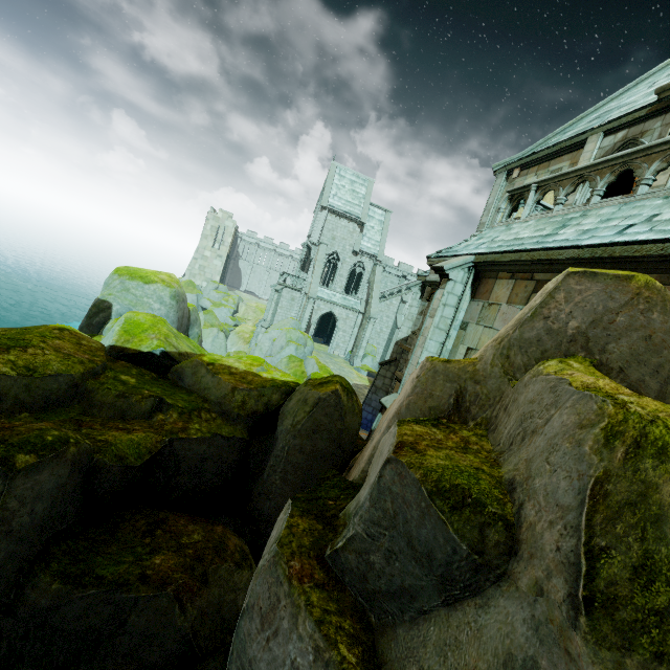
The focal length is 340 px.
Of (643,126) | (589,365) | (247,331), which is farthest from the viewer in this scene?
(247,331)

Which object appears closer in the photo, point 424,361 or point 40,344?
point 424,361

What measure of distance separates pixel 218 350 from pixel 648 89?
38.9 m

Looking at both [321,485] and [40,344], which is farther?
[40,344]

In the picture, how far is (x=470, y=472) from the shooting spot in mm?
2664

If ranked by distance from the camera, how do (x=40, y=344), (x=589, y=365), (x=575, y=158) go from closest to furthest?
1. (x=589, y=365)
2. (x=40, y=344)
3. (x=575, y=158)

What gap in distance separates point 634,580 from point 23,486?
511cm

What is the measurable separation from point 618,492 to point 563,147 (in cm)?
1426

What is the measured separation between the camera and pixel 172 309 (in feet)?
36.1

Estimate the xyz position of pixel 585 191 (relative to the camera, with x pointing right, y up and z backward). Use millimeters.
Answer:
(7970, 4576, -10648)

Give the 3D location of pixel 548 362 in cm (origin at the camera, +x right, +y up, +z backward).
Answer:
(213, -28, -335)

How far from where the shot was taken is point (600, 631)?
5.06 ft

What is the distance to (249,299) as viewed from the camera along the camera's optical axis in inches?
2655

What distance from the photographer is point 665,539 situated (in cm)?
167

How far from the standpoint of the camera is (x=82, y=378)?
5586 mm

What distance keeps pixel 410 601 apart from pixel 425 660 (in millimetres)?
359

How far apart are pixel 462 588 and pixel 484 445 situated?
140cm

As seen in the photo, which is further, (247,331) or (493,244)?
(247,331)

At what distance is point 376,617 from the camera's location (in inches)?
110

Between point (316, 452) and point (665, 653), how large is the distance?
4.86 m

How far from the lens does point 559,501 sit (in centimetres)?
206

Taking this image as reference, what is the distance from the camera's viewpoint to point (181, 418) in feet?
18.9

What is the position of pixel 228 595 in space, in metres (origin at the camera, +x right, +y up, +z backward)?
(-1.50, -3.67, -4.73)
